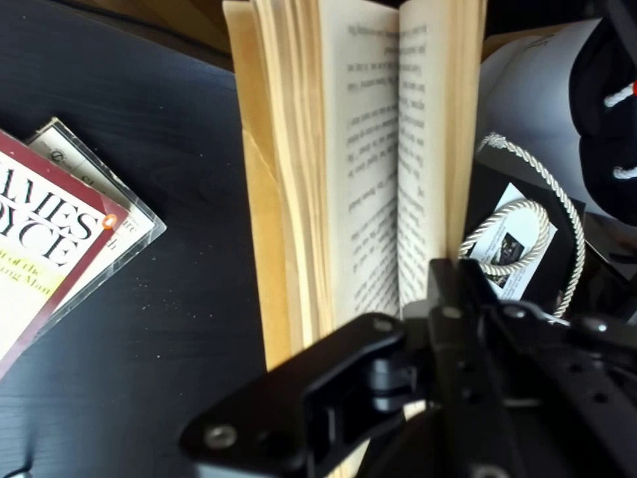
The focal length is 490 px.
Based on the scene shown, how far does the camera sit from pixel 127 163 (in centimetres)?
38.9

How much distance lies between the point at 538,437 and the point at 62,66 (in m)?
0.38

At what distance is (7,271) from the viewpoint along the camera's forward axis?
13.53 inches

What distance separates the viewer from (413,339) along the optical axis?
123 millimetres

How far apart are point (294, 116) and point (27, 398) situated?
35.3cm

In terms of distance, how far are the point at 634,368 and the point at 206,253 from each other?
0.37 metres

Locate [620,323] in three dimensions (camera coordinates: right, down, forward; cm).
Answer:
(7.6, 2.1, 11.5)

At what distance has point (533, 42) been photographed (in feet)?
3.02

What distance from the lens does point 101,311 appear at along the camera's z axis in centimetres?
40.8

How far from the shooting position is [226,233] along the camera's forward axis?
0.44m

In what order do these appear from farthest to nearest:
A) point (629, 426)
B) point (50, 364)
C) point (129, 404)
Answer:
point (129, 404)
point (50, 364)
point (629, 426)

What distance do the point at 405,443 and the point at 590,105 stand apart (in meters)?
0.84

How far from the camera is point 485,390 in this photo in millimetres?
88

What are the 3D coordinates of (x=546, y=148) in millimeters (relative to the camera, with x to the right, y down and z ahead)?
(418, -167, 861)

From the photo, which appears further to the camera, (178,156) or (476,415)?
(178,156)

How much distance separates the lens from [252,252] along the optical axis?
455 mm

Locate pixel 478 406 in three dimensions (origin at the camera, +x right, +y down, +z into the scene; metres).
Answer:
(0.028, 0.030, 0.084)

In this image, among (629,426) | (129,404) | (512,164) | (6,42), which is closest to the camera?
(629,426)

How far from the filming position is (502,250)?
2.009 feet

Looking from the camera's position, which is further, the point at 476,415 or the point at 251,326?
the point at 251,326

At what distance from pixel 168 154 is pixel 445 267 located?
30.3 centimetres

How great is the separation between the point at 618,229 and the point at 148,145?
1383 mm

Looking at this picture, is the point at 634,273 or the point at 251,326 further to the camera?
the point at 634,273
